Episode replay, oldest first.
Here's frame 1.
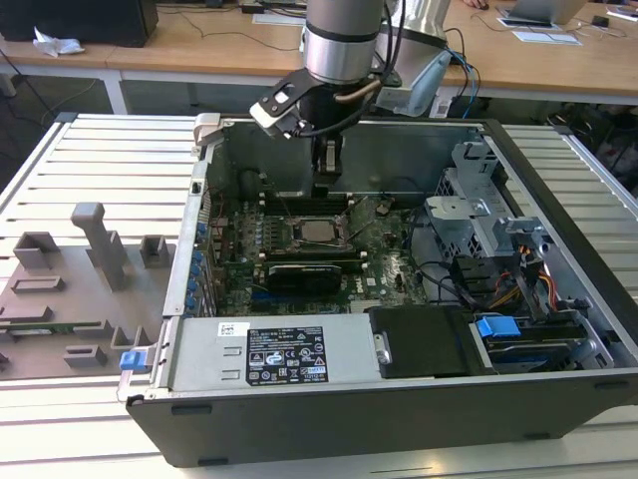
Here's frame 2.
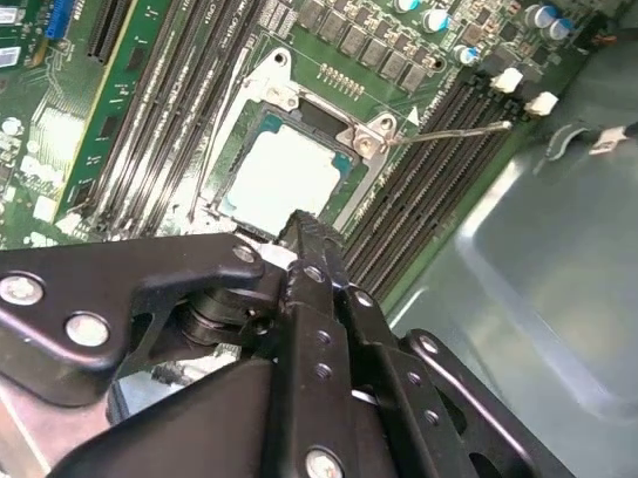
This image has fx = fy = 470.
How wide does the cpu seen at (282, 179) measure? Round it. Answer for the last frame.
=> 0.04 metres
